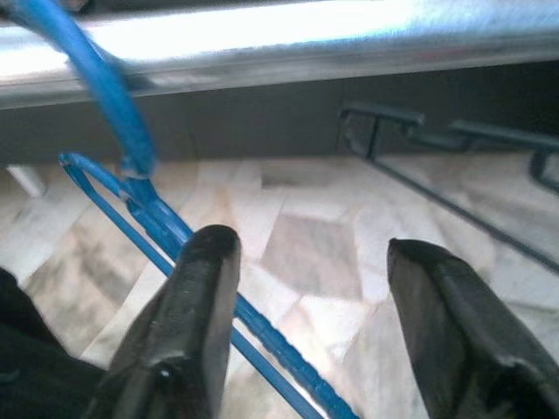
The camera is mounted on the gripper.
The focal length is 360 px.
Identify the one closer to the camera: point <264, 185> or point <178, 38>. point <178, 38>
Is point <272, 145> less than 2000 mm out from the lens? yes
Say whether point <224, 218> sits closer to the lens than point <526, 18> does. no
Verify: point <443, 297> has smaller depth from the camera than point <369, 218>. yes
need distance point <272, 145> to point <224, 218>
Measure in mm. 311
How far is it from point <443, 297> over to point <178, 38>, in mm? 90
